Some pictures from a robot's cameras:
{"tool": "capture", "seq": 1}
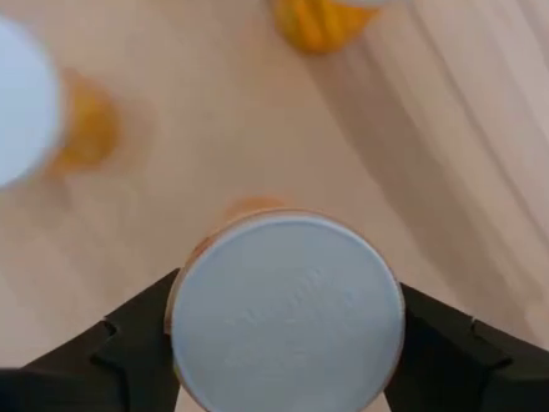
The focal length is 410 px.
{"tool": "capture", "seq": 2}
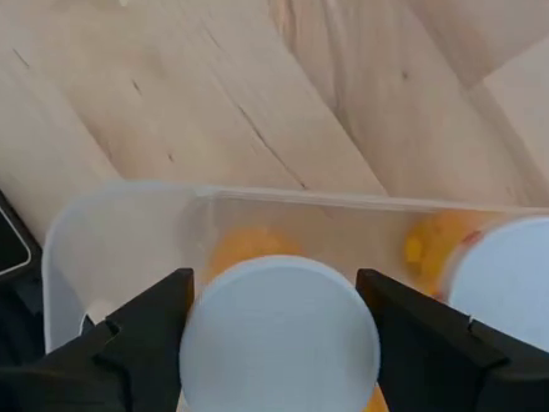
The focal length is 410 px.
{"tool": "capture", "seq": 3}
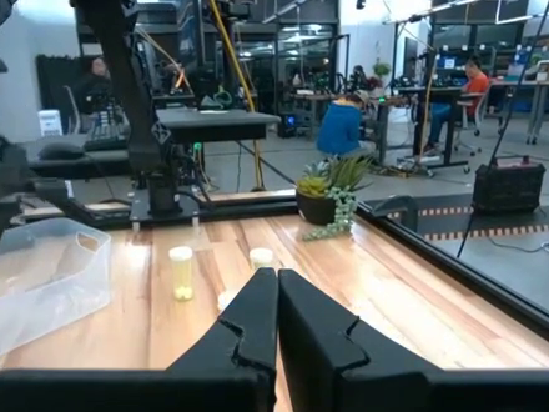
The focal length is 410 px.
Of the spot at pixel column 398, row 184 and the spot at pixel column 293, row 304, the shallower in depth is the spot at pixel column 293, row 304.
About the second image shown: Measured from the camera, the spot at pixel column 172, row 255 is 19 cm away.
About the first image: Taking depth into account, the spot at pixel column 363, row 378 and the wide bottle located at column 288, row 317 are 2 cm apart.
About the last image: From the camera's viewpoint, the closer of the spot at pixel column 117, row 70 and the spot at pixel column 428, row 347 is the spot at pixel column 428, row 347.
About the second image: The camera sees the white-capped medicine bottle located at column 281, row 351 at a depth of 10 cm.
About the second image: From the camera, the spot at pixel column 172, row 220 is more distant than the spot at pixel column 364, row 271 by 8 cm.
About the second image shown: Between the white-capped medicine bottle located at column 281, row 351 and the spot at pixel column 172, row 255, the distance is 11 cm.
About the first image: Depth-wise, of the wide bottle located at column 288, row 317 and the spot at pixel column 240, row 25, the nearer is the wide bottle located at column 288, row 317.
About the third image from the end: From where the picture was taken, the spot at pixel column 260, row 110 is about 18 cm away.
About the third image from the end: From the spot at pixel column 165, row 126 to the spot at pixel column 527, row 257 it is 19 cm.
